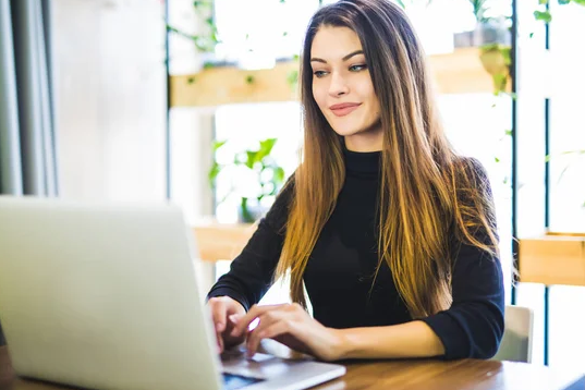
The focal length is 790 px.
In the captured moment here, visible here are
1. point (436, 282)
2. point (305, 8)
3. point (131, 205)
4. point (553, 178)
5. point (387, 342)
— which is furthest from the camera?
point (305, 8)

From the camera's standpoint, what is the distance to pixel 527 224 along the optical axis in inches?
105

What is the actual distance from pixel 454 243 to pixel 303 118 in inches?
19.0

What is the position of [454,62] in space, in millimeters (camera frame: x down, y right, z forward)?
(-440, 540, 2626)

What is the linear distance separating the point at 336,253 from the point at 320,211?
104mm

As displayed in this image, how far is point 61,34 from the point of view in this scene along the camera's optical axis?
3212 mm

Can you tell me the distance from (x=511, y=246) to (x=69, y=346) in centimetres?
177

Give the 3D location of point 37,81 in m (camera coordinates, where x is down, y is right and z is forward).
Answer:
(-0.42, -0.93, 2.90)

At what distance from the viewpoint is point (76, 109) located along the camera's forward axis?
3.29 meters

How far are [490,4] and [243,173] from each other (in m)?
1.19

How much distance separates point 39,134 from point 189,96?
2.20 ft

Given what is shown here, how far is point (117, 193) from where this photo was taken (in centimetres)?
347

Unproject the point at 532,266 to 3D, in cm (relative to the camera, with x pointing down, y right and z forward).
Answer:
(22, 73, 242)

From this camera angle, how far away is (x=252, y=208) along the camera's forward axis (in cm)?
319

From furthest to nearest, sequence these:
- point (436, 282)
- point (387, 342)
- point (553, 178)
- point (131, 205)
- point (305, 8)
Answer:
point (305, 8)
point (553, 178)
point (436, 282)
point (387, 342)
point (131, 205)

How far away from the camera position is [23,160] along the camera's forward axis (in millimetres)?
2884

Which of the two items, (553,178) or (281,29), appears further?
(281,29)

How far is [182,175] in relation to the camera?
3.70 m

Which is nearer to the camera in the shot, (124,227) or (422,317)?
(124,227)

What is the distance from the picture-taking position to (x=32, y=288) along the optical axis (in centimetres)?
105

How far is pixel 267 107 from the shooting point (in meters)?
3.42

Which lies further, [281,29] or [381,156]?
[281,29]

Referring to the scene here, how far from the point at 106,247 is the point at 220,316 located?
457 mm
